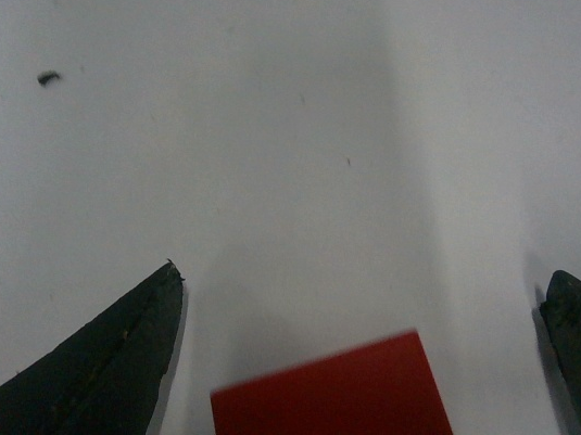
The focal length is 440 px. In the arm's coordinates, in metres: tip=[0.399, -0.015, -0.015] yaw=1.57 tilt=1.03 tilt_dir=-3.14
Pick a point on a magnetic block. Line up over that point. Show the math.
Magnetic block: at (331, 393)
Spot straight below the gripper: (360, 289)
Error right in the image ≈ -0.007 m
Error up in the image ≈ -0.025 m
Image right, in the arm's axes = (cos(yaw), sin(yaw)) = (cos(1.57), sin(1.57)) = (0.001, 1.000)
Image up, in the arm's axes = (-sin(yaw), cos(yaw)) = (-1.000, 0.001)
Move = error right × image right + error up × image up = -0.007 × (0.001, 1.000) + (-0.025) × (-1.000, 0.001) = (0.025, -0.007) m
Target = tip + move = (0.399, -0.015) + (0.025, -0.007) = (0.424, -0.022) m
Distance to move = √(0.025² + (-0.007)²) = 0.026 m
Lined up before moving (within 0.02 m)? 0.026 ≥ 0.02, so no
